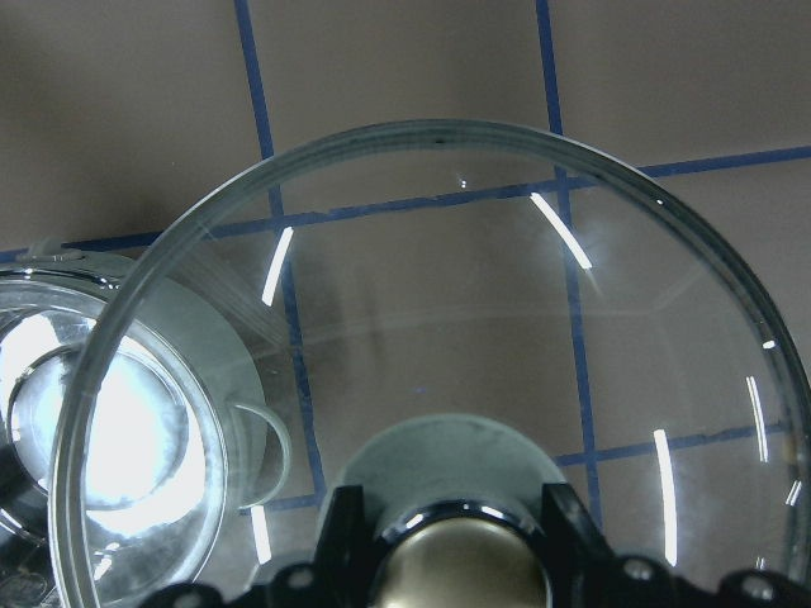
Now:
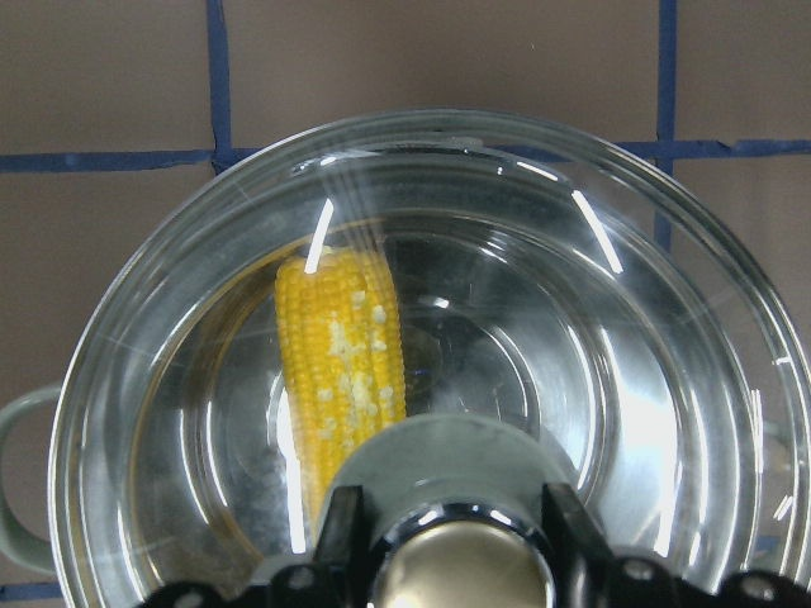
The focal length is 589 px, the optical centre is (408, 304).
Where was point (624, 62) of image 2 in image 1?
[239, 167]
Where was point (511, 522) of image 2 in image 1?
moved
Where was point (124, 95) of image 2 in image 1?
out of view
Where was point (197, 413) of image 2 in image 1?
out of view
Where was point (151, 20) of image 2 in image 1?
out of view
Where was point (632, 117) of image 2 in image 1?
[252, 203]
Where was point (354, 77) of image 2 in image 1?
[57, 199]
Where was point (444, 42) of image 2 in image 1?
[114, 169]
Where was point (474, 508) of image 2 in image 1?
moved
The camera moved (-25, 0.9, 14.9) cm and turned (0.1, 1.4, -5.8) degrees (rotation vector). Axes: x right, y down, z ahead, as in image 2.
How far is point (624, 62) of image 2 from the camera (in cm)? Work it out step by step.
Match in image 1: (239, 167)
Lens distortion: small
Corrected for the turn = (239, 167) rotated by (-0.1, -1.4, 5.8) degrees = (238, 150)
Disparity in x = 238 - 624 = -386 px
Pixels from centre = 238 - 408 = -170 px
Depth = (focal length * move right - pixels from centre * move ahead) / disparity = (589 * (-25) - (-170) * 14.9) / (-386) = (-14725 - (-2533)) / (-386) = -12192 / (-386) = 31.6 cm
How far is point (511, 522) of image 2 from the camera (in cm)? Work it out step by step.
Match in image 1: it moved, so can't triangulate
Depth by eye: about 13.1 cm
